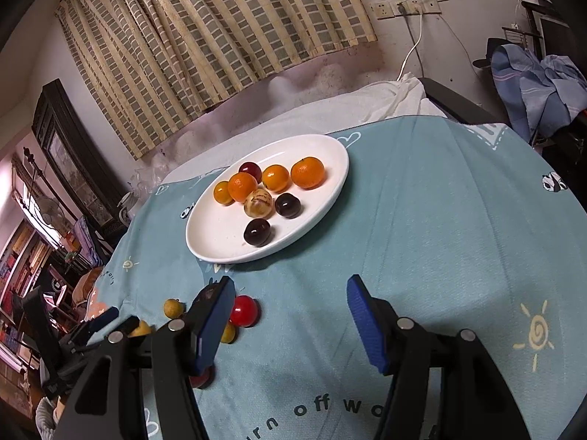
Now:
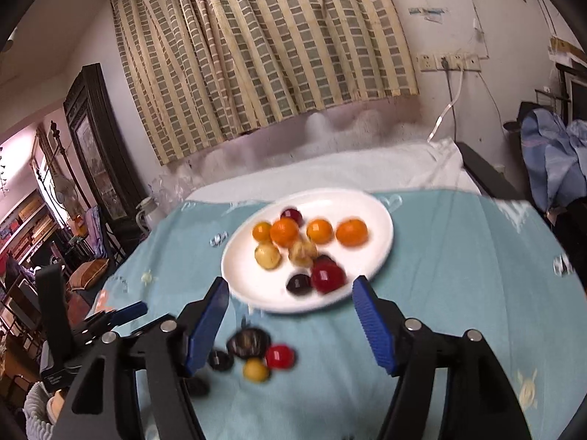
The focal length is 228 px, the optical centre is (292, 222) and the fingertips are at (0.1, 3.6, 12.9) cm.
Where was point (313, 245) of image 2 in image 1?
[267, 191]
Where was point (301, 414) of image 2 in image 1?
[270, 374]
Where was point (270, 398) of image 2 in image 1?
[239, 359]
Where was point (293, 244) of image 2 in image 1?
[249, 194]
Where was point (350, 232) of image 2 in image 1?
[304, 171]
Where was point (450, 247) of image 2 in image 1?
[415, 168]
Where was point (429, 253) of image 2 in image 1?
[391, 177]
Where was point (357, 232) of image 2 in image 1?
[311, 169]
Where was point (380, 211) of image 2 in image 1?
[336, 146]
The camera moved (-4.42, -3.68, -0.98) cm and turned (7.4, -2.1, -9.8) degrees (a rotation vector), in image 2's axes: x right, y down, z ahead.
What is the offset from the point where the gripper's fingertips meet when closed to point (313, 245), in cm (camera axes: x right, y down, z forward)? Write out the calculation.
In image 1: (267, 191)
Lens distortion: small
Corrected for the turn = (267, 191) rotated by (-7.4, 2.1, 9.8) degrees = (279, 218)
Shift in x = 279 - 313 = -34 px
Pixels from centre = 279 - 292 = -13 px
Depth = (focal length × move right - pixels from centre × move ahead) / shift = (228 × (-4.42) - (-13) × (-0.98)) / (-34) = (-1007.76 - 12.74) / (-34) = -1020.5 / (-34) = 30.0 cm
Right of the camera = (x - centre x) × depth / focal length = (313 - 292) × 30.0 / 228 = 2.8 cm
Down from the camera = (y - centre y) × depth / focal length = (245 - 222) × 30.0 / 228 = 3.0 cm
Offset = (right, down, depth) - fingertips = (2.8, 3.0, 30.0) - (0.1, 3.6, 12.9) = (2.7, -0.6, 17.1) cm
Between the fingers? no
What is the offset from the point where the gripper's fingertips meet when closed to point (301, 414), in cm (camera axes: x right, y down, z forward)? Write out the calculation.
In image 1: (270, 374)
Lens distortion: too large to triangulate
Estimated depth ≈ 15.1 cm
Right of the camera ≈ 0.8 cm
Down from the camera ≈ 17.4 cm
Offset = (right, down, depth) - fingertips = (0.8, 17.4, 15.1) - (0.1, 3.6, 12.9) = (0.7, 13.8, 2.2) cm
Between the fingers? no
